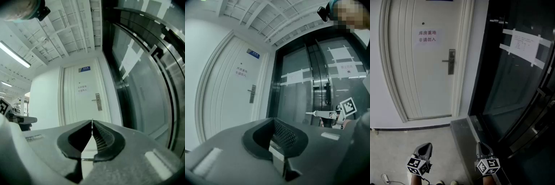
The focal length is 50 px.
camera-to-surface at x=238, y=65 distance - 73 centimeters
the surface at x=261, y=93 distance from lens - 101 centimeters
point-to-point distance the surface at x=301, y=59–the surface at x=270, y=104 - 110 centimeters
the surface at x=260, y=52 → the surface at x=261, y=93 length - 94 centimeters
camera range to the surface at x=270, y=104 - 109 centimeters
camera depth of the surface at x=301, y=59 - 95 centimeters
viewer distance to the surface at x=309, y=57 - 81 centimeters
